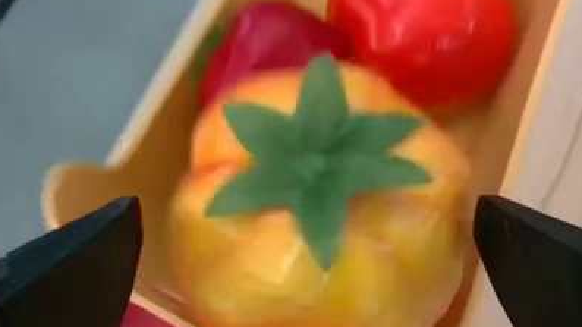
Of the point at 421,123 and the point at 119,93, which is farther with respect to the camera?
the point at 119,93

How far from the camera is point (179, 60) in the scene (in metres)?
0.21

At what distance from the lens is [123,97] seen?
4.276ft

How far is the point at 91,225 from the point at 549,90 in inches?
8.63

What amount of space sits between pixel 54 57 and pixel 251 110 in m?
1.50

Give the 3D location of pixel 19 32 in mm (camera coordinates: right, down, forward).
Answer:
(-878, -421, 1462)

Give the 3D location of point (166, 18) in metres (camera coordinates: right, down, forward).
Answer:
(-0.374, -0.434, 1.381)

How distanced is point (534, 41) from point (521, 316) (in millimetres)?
114

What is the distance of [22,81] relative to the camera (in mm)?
1384

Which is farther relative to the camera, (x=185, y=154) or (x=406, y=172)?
(x=185, y=154)

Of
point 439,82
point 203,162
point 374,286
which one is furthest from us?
point 439,82

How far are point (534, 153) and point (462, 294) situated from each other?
11.8 cm

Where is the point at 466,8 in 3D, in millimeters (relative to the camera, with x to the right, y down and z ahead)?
(69, -61, 186)

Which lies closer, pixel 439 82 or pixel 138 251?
pixel 138 251

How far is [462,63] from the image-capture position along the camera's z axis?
191 mm

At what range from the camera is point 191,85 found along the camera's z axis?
8.26 inches

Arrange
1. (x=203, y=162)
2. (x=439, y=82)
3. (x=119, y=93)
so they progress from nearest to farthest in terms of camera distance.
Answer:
(x=203, y=162) → (x=439, y=82) → (x=119, y=93)

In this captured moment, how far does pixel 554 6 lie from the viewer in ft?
0.52

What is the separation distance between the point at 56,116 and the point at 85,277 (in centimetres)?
139.9

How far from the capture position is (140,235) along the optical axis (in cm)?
10.5

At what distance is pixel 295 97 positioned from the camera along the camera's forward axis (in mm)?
120

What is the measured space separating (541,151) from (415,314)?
0.475 feet

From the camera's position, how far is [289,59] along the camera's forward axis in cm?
18.6
